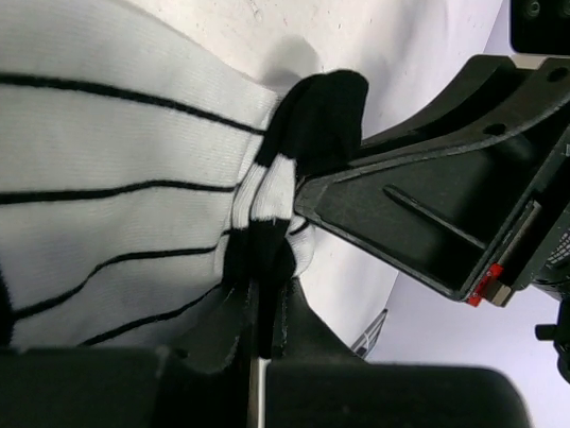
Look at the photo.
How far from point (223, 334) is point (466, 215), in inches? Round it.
5 in

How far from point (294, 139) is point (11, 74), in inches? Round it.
3 in

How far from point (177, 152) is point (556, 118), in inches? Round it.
6 in

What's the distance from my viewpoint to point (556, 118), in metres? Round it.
0.15 m

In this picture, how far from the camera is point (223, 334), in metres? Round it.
0.09 m

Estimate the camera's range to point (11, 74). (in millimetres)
61 mm

